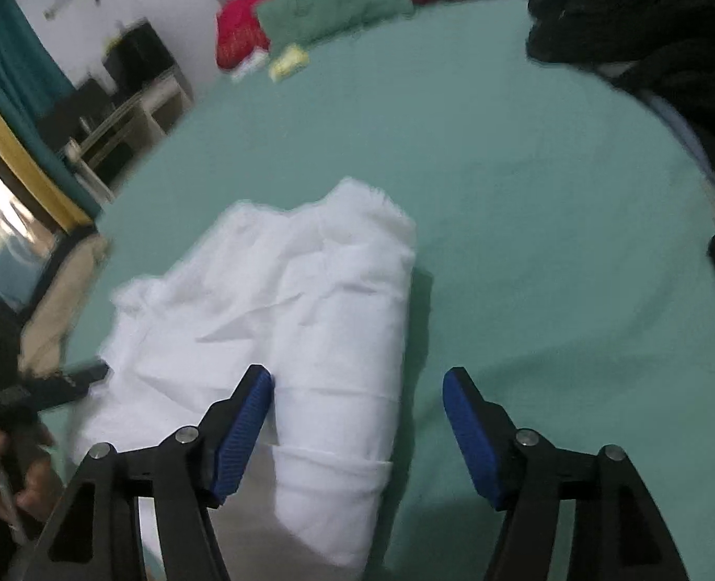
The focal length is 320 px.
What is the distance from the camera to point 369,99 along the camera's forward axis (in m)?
0.34

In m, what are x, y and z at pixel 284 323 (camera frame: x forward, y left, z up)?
(0.134, 0.031, -0.014)

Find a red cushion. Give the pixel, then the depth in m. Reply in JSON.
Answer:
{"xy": [240, 34], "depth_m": 1.025}

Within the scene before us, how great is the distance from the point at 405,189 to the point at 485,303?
10.7cm

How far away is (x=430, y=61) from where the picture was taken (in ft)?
1.18

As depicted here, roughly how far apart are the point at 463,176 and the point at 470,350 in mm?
125

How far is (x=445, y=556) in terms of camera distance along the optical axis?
92 mm

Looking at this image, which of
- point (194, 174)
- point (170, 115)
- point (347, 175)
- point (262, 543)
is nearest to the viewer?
point (262, 543)

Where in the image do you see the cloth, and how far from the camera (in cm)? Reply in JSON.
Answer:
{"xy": [265, 321], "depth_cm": 14.1}

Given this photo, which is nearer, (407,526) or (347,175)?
(407,526)

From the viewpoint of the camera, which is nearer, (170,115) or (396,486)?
(396,486)

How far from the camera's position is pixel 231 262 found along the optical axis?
0.17 metres

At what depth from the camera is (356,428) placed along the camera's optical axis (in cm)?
10.4

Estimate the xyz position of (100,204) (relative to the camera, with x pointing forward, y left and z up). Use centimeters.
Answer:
(126.9, 137.9, 46.1)

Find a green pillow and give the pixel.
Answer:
(338,2)

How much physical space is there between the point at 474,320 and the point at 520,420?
0.173 ft

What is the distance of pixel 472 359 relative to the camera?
0.445 ft

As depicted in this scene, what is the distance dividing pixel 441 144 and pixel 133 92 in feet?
7.28

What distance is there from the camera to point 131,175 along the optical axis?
79.1 centimetres

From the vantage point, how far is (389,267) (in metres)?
0.13
